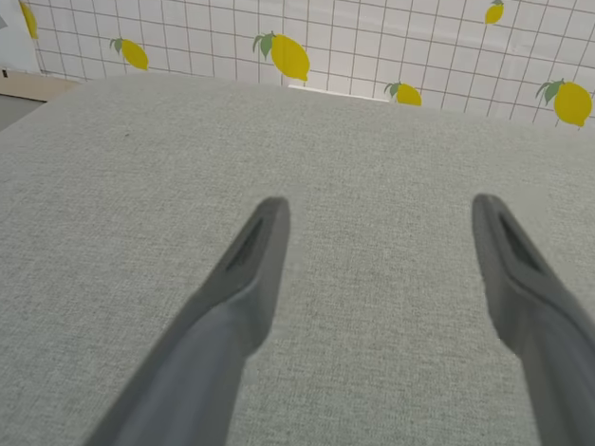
From this vantage point, how far off is the point at x=396, y=147? No need to be exact.
=> 36 cm
Is the point at x=366, y=111 nearer the camera than the point at x=10, y=349, or is it the reverse?
=> The point at x=10, y=349
Give the depth of the point at x=556, y=246 relative to the camera. No need to be exact.
=> 27 cm
So which is further, the point at x=145, y=165 or the point at x=278, y=384?
=> The point at x=145, y=165
How far apart are the point at x=556, y=246 and the point at x=145, y=165 in real space, point to point? No need to be exact.
=> 28 cm
